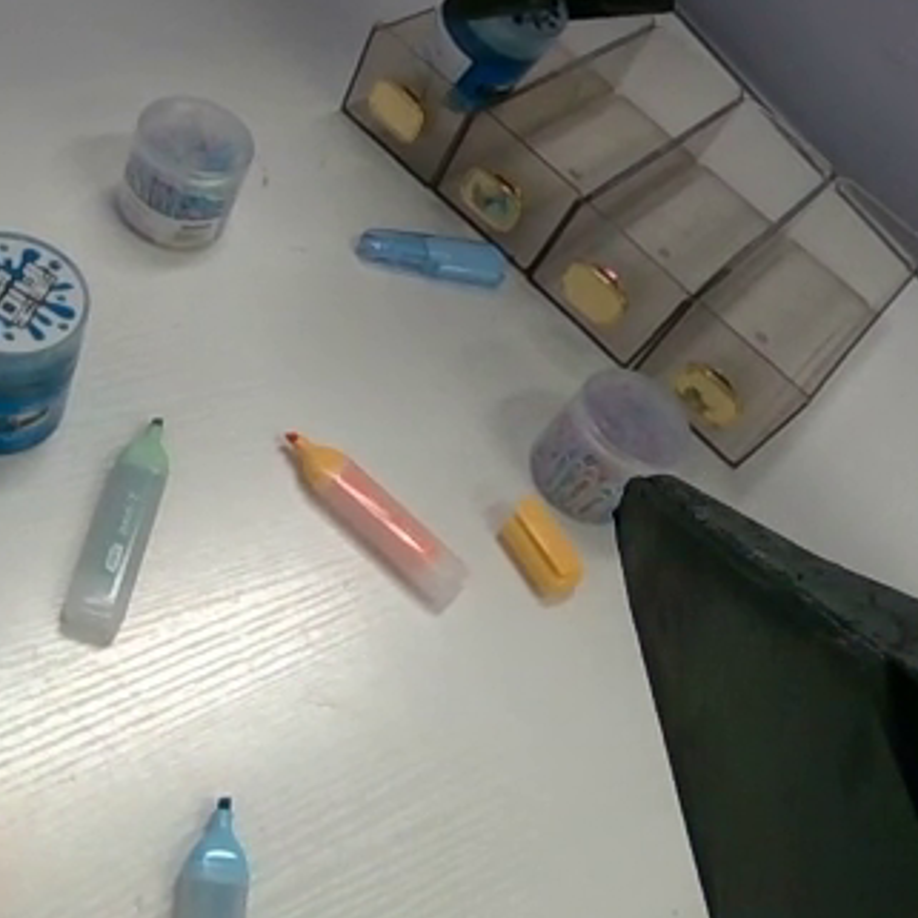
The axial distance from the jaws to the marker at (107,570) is 13 centimetres.
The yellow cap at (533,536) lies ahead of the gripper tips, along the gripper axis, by 18 centimetres.
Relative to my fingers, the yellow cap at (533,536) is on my right.
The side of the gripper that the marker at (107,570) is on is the left.
